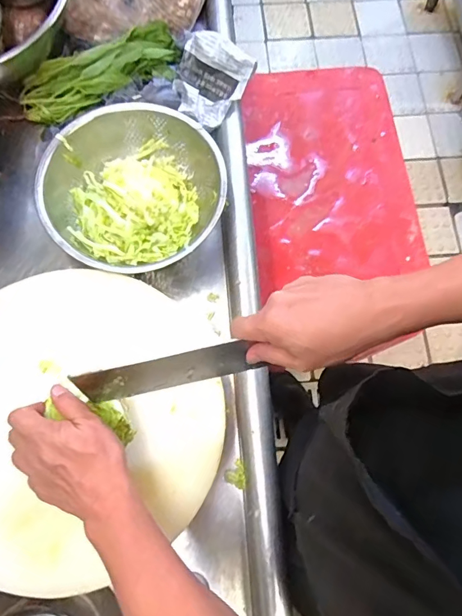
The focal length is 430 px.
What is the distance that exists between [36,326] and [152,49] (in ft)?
1.62

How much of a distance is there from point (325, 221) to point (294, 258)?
4.49 inches

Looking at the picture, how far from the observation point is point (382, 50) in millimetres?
1758

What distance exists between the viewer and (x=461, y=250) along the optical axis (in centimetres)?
149.8

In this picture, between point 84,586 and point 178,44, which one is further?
point 178,44

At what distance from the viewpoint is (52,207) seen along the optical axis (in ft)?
2.27

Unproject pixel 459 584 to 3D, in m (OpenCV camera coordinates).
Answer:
(0.108, 0.131, 0.204)

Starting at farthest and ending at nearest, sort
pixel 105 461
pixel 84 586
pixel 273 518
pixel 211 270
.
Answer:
pixel 211 270 → pixel 273 518 → pixel 84 586 → pixel 105 461

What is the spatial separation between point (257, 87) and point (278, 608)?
101.4 centimetres

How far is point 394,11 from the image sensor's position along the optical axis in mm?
1813

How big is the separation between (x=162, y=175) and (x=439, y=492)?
54.4 cm

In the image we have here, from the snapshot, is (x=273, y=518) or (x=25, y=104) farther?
(x=25, y=104)

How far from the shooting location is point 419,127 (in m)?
1.66

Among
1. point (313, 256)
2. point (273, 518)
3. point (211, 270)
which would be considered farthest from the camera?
point (313, 256)

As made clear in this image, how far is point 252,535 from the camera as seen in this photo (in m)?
0.53

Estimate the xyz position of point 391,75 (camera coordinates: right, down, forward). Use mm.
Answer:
(649, -940, 1741)

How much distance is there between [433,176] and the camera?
1.59m

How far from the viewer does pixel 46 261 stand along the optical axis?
2.144 feet

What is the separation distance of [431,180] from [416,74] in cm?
47.9

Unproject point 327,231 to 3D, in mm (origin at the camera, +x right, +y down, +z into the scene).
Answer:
(213, -167, 945)

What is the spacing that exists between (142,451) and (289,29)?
5.987 ft

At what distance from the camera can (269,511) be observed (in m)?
0.53

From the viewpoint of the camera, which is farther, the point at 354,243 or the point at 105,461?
the point at 354,243
